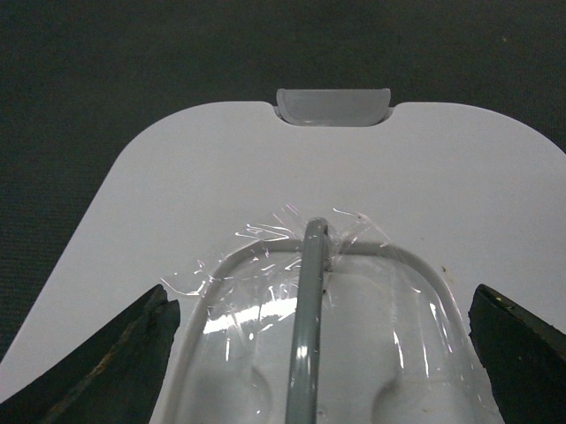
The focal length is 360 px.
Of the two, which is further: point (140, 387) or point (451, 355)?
point (451, 355)

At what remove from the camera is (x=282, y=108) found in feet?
0.65

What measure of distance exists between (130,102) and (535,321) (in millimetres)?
257

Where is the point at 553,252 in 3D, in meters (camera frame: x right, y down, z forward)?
(0.100, 0.012, 0.136)

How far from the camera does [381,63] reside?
0.854 ft

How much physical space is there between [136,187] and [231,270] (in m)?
0.07

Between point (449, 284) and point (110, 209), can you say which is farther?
point (110, 209)

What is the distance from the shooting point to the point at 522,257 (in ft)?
0.44

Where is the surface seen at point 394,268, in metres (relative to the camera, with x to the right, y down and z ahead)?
(0.039, 0.018, 0.135)

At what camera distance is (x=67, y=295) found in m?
0.14

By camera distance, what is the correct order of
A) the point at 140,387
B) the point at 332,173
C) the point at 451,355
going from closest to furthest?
the point at 140,387 → the point at 451,355 → the point at 332,173

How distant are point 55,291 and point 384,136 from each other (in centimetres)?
16.0

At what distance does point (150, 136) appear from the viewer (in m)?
0.19

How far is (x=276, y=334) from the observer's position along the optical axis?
0.403 feet

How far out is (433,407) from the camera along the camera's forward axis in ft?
0.35

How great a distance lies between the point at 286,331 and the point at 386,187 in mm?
77

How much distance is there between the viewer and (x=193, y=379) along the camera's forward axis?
0.383 ft

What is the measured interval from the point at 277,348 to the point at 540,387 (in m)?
0.07

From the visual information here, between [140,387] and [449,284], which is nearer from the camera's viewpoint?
[140,387]

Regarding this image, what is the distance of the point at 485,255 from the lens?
0.447ft

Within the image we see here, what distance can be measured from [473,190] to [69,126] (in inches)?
9.53

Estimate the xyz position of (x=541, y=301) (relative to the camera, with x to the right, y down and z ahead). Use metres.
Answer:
(0.088, 0.029, 0.125)

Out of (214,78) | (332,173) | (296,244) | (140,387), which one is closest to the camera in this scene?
(140,387)
